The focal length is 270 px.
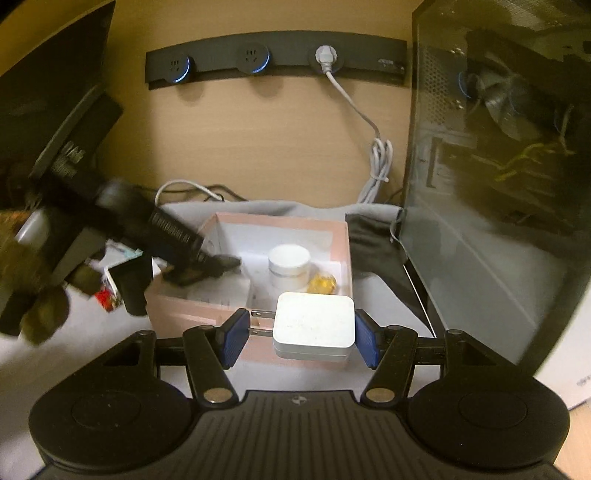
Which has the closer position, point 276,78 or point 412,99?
point 412,99

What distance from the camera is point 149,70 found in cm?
40.8

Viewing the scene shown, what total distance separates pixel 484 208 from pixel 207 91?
0.491 metres

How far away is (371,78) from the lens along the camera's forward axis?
1.336ft

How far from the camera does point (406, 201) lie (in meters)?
0.407

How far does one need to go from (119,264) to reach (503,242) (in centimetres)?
39.0

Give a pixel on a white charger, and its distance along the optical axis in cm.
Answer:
(314, 327), 11.8 cm

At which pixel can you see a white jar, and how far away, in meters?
(289,264), 0.335 meters

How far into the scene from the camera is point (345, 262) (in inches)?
12.83

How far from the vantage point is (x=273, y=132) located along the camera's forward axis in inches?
18.46

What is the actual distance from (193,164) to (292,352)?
0.491m

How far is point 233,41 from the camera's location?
0.380 metres

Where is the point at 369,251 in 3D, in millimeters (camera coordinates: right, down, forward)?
(118, 6, 433)

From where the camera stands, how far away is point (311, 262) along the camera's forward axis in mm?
406

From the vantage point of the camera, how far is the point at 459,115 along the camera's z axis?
23.8cm

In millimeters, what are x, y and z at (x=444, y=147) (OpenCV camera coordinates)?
(181, -122, 283)

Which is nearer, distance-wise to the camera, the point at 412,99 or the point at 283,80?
the point at 412,99

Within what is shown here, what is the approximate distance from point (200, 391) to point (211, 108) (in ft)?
1.702

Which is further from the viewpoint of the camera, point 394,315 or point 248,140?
point 248,140
